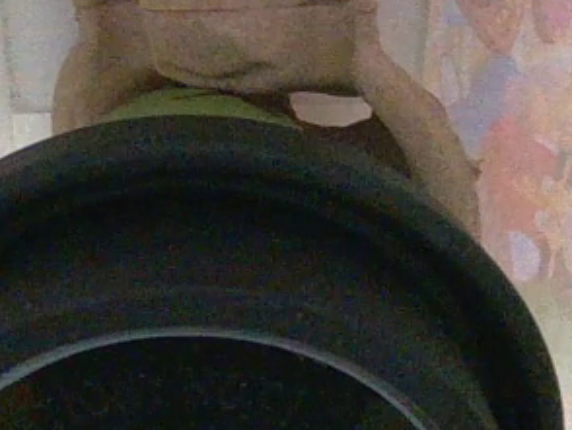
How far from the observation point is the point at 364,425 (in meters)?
0.076

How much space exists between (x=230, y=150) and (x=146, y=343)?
22mm

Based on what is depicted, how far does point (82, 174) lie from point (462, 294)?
0.045m

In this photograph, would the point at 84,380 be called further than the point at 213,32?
No

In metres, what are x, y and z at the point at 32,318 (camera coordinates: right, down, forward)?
(-0.023, 0.009, 0.067)

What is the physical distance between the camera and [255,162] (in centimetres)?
8.1

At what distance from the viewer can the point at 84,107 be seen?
6.47 inches

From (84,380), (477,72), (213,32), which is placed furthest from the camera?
(477,72)

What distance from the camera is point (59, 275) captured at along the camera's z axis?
7.2 cm

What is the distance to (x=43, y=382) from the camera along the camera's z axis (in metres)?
0.072

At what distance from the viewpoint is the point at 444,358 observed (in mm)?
79

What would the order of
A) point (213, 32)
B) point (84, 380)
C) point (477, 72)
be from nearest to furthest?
point (84, 380) → point (213, 32) → point (477, 72)

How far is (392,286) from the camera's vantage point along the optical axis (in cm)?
8.3

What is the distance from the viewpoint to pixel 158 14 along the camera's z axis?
0.160 metres

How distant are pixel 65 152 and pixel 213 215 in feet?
0.056

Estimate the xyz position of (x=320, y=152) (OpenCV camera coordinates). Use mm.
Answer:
(3, -7, 84)

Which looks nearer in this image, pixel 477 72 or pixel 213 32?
pixel 213 32

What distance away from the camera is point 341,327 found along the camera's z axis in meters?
0.071

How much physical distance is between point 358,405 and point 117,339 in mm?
25

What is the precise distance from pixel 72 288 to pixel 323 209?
29 mm

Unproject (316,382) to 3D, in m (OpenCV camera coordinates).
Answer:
(0.003, 0.016, 0.074)

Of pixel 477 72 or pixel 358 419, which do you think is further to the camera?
pixel 477 72
